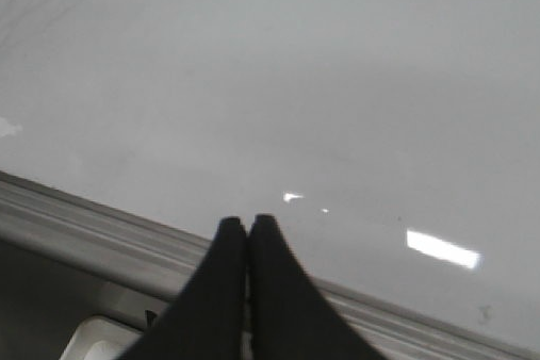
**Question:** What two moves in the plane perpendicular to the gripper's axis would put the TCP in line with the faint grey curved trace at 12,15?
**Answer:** Aligning the claw with the faint grey curved trace at 12,15 in the end effector's frame takes 3.3 inches left and 1.5 inches up.

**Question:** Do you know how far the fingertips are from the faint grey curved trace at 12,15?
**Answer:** Right now, the faint grey curved trace at 12,15 is 5.0 inches from the gripper tips.

